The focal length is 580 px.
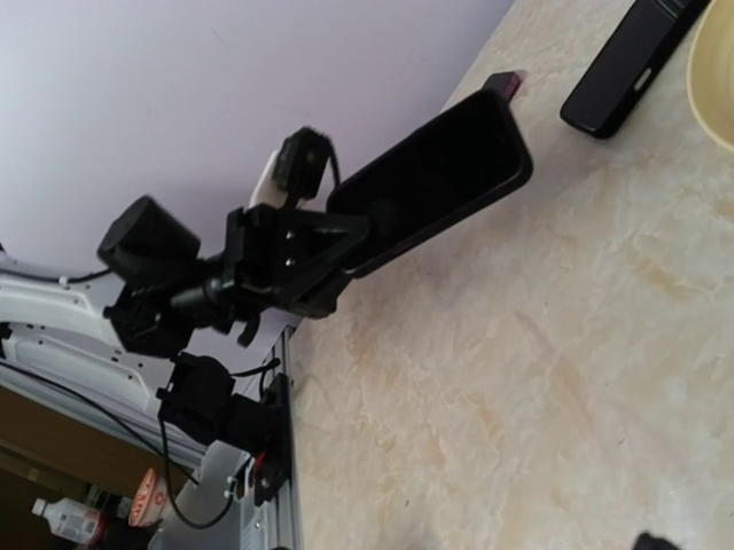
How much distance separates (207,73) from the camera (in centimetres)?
73.9

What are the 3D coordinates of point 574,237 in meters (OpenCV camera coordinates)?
(0.147, -0.026, 0.390)

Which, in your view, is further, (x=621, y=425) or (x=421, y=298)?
(x=421, y=298)

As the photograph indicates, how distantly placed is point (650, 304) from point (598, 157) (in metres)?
0.146

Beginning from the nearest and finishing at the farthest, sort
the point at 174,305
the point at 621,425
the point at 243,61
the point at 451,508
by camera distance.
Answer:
the point at 621,425 < the point at 451,508 < the point at 174,305 < the point at 243,61

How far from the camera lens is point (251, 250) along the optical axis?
412 millimetres

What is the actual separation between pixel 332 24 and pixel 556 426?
1.988ft

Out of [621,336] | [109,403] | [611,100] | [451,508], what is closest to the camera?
[621,336]

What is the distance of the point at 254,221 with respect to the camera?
420mm

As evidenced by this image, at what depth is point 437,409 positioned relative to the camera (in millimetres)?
438

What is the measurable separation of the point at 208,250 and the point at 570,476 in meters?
0.658

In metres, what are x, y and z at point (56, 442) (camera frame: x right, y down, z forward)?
(-0.963, 0.530, 1.686)

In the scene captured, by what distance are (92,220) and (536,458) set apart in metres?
0.714

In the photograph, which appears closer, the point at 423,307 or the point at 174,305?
the point at 174,305

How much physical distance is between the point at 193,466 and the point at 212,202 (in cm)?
48.1

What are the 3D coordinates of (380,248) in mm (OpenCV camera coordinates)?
(13, -18, 393)

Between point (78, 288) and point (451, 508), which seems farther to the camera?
point (78, 288)

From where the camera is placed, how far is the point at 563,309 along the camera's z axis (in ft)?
1.196

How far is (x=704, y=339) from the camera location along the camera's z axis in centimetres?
26.0

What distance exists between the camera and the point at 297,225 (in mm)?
421

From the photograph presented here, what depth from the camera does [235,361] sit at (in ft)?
3.065

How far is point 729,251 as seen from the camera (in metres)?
0.268

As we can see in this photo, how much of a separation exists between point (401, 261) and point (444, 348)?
0.179m
